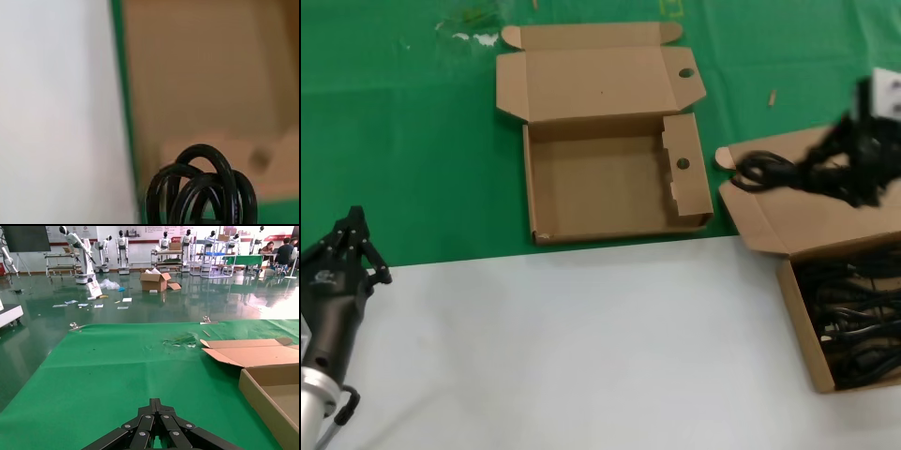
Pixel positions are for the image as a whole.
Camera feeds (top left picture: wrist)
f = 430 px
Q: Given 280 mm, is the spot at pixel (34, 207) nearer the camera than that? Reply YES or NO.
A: NO
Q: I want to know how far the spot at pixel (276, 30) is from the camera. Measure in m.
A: 0.469 m
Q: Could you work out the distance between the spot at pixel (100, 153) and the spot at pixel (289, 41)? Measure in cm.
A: 23.9 cm
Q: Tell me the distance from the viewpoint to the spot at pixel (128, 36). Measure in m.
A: 0.437 m
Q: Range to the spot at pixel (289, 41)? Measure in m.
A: 0.466 m
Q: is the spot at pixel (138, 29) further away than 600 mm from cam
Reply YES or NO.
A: NO
